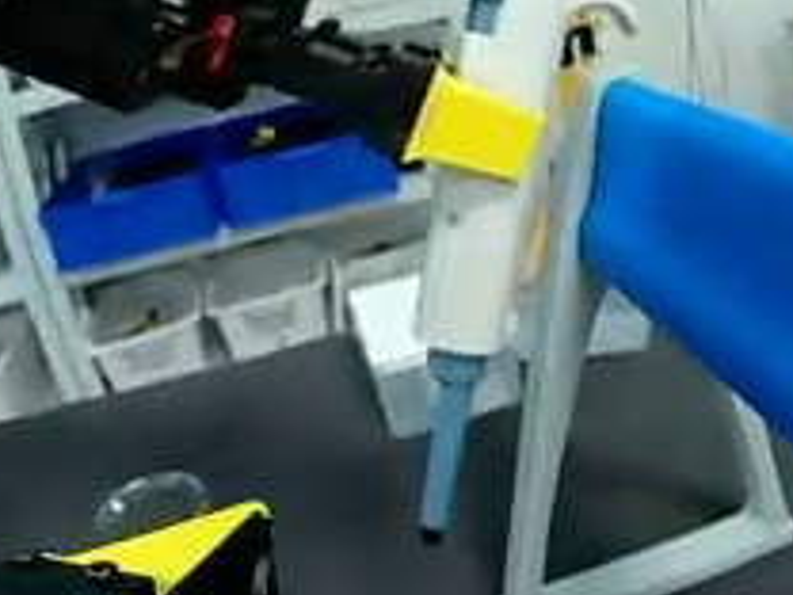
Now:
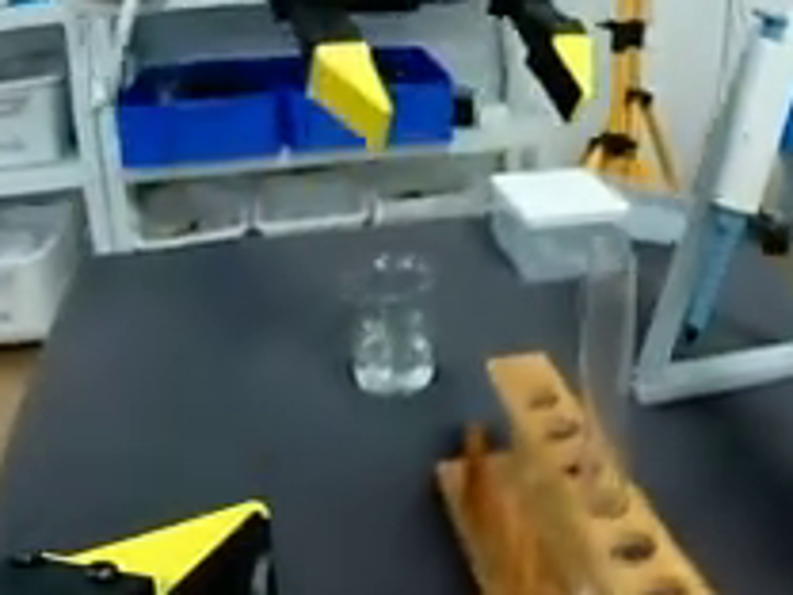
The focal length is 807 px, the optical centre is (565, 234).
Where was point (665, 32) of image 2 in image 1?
[622, 29]
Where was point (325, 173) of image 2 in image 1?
[278, 243]
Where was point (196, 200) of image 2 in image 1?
[151, 291]
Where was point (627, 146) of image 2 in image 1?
hidden
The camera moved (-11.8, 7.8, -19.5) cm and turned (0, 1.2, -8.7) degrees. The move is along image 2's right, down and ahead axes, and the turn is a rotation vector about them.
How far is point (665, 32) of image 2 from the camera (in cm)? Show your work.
Same point in image 1: (622, 29)
Lens distortion: small
Without the rotation = (622, 29) rotated by (0, -1.2, 8.7) degrees = (635, 39)
Parallax in x = 635 - 665 = -30 px
Pixels from centre = 635 - 565 = 70 px
Depth = (focal length × move right - pixels from centre × move ahead) / parallax = (807 × (-11.8) - 70 × (-19.5)) / (-30) = (-9522.6 - (-1365)) / (-30) = -8157.6 / (-30) = 271.9 cm
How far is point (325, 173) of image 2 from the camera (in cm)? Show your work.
Same point in image 1: (278, 243)
Lens distortion: too large to triangulate
Depth ≈ 224.7 cm
